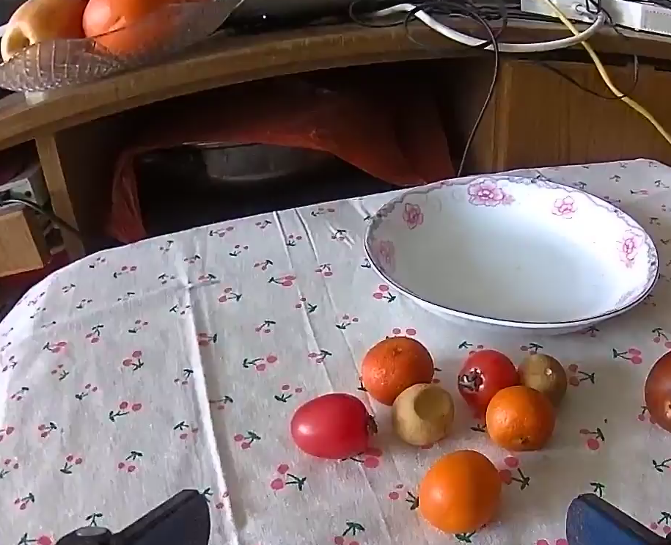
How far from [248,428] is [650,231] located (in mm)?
334

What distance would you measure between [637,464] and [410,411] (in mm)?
109

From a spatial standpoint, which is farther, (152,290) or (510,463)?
(152,290)

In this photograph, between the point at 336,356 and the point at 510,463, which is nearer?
the point at 510,463

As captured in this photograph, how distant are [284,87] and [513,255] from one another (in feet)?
1.07

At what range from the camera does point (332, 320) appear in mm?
325

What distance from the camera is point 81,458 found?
0.24 meters

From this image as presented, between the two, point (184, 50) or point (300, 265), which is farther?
point (184, 50)

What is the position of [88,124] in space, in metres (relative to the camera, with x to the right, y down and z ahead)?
(-0.238, -0.150, 0.478)

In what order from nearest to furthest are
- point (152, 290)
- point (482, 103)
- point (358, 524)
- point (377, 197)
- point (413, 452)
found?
point (358, 524) < point (413, 452) < point (152, 290) < point (377, 197) < point (482, 103)

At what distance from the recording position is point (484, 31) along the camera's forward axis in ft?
1.36

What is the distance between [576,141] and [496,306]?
0.26 m

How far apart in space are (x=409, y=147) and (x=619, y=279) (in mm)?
338

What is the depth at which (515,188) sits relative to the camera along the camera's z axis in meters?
0.40

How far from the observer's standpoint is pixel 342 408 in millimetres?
227

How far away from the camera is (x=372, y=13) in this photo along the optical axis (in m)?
0.49

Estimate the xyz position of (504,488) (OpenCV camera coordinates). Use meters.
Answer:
(0.071, 0.090, 0.211)

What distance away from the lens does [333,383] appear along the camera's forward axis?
0.912 ft

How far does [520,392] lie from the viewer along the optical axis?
223 millimetres

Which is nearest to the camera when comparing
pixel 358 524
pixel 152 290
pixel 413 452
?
pixel 358 524

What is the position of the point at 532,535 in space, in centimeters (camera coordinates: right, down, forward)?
(7.8, 10.3, 18.9)

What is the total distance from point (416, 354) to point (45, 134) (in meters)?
0.38

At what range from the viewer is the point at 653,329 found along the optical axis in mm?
285
